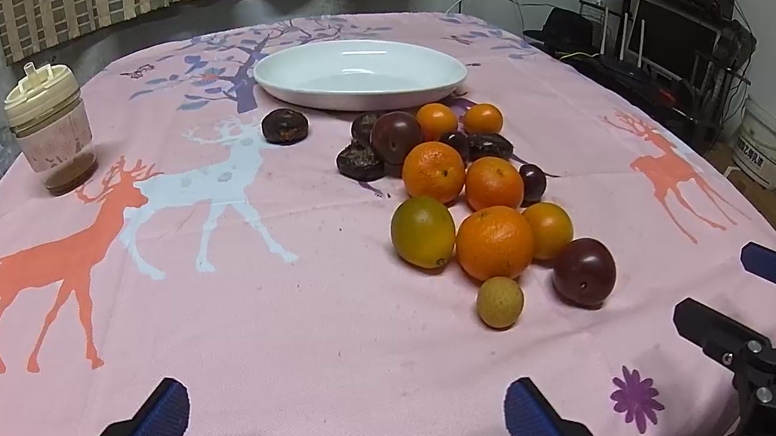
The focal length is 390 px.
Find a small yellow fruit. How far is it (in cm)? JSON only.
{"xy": [501, 297], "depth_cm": 17.8}
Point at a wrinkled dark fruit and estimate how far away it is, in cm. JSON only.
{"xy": [585, 272], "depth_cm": 17.8}
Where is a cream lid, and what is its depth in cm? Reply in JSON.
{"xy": [46, 88], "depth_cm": 23.7}
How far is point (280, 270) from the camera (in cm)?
22.2
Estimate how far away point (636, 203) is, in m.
0.263
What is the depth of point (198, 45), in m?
0.630
